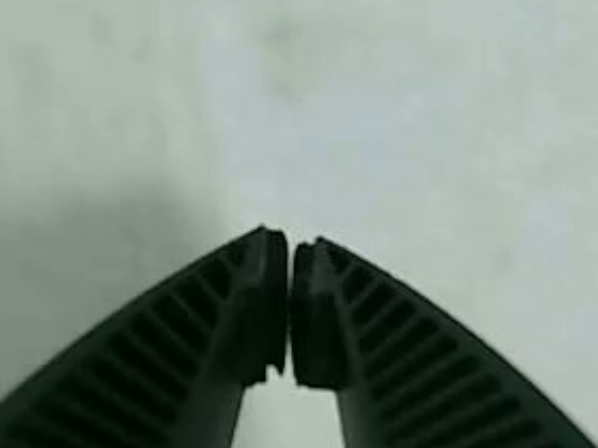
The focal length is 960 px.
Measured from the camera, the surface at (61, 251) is 0.142 m away.
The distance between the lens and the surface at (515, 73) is 0.157 m.
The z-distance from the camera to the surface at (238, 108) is 0.146 m.
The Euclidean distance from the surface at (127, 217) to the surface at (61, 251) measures 0.010 m.
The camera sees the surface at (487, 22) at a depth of 0.155 m.
